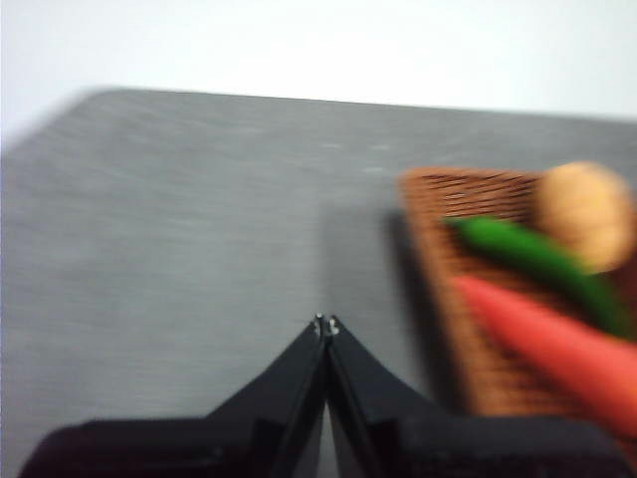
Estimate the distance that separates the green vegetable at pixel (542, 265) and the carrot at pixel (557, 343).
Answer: 9.0 cm
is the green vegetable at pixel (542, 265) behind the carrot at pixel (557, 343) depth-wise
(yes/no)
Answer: yes
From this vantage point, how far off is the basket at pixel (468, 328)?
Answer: 22.9 cm
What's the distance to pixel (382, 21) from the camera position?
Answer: 69.9 cm
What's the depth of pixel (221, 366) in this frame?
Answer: 27.1 cm
